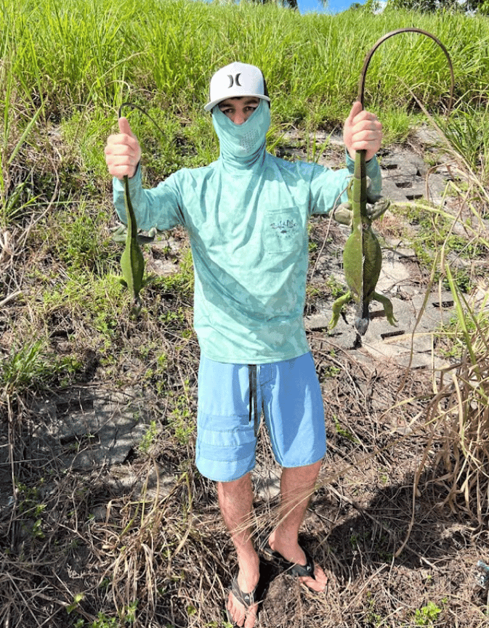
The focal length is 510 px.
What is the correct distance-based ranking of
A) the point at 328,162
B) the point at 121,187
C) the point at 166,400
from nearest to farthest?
the point at 121,187 → the point at 166,400 → the point at 328,162

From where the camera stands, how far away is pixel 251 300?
1.72 meters

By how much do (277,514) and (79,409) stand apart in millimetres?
1084

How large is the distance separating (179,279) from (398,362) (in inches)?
52.2

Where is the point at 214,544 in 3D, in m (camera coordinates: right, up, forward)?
(-0.13, -1.01, 2.26)

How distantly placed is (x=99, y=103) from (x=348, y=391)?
2.50m

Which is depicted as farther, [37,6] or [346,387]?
[37,6]

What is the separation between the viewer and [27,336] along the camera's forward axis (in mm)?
2579

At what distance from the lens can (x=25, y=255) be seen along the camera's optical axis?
287 centimetres

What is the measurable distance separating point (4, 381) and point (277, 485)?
1379 mm

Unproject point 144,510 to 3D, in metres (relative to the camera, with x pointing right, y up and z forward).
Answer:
(-0.44, -0.87, 2.30)

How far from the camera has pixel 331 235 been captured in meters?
3.37

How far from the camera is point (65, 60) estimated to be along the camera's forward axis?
3.47 m

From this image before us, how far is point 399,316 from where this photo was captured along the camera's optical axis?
311 cm

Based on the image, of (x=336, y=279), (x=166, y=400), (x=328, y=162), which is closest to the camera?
(x=166, y=400)

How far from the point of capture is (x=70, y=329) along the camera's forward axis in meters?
2.68

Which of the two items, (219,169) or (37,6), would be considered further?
(37,6)

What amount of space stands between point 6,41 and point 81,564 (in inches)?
119

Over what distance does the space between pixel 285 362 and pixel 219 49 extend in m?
3.19

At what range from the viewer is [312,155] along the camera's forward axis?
3.52 meters

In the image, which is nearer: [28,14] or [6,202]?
[6,202]

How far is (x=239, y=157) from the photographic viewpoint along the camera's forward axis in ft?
5.52

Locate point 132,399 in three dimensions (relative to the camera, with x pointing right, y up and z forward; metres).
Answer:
(-0.55, -0.42, 2.54)
